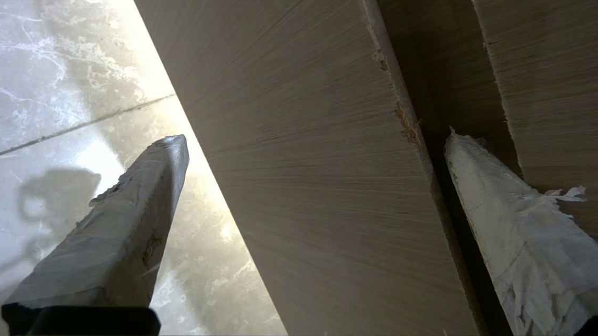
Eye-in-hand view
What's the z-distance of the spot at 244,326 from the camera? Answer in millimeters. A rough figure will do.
561 mm
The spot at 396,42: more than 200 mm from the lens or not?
no
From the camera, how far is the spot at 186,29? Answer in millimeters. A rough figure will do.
238 mm
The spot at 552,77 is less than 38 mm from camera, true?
no
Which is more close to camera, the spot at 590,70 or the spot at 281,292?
the spot at 590,70
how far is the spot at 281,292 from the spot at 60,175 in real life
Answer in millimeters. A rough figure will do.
335 mm
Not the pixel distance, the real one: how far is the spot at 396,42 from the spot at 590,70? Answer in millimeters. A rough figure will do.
64 mm
